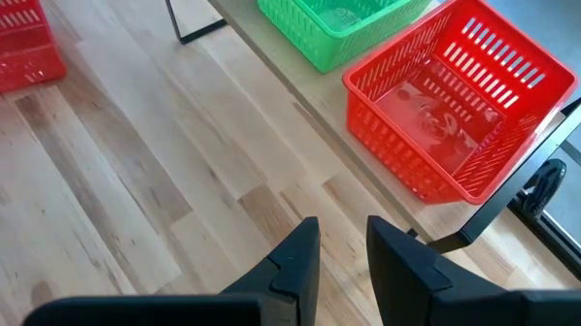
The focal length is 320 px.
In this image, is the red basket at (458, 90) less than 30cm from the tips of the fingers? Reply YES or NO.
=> YES.
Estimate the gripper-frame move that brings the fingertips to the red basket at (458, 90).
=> 11.8cm to the right, 2.9cm up, 19.8cm forward.
